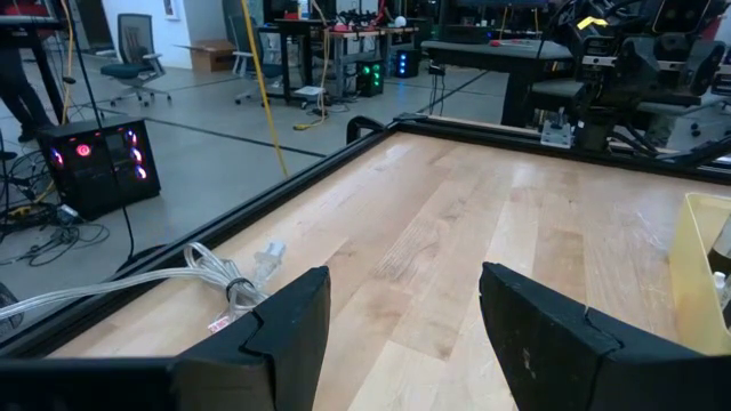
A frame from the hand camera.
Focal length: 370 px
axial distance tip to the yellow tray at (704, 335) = 11 cm.
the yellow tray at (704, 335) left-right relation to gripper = Right.
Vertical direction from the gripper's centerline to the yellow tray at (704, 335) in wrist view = Down.
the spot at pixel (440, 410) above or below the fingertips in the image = Below.
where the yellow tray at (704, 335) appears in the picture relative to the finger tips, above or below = Below.
